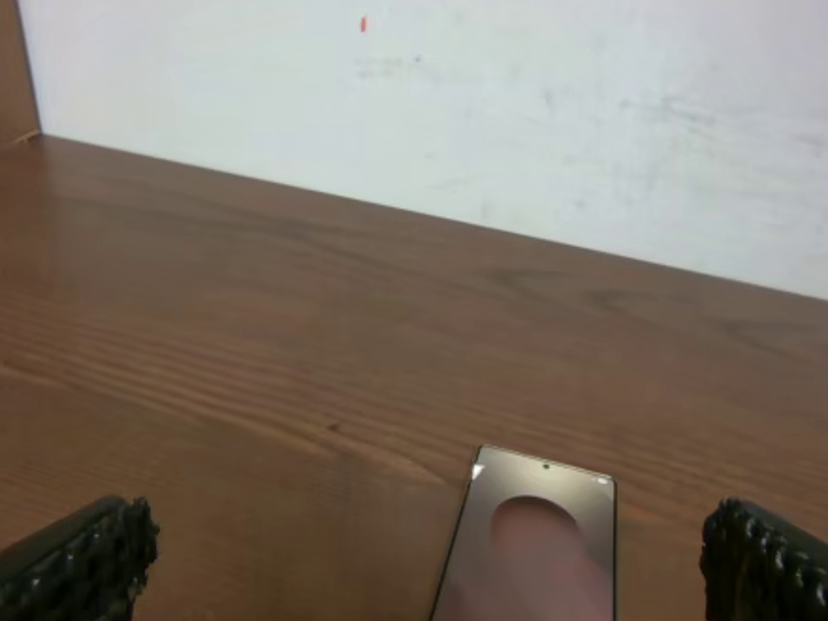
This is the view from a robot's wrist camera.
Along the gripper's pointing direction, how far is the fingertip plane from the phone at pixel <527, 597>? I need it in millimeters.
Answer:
It's 121 millimeters.
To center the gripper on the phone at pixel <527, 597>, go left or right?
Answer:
The phone at pixel <527, 597>? right.
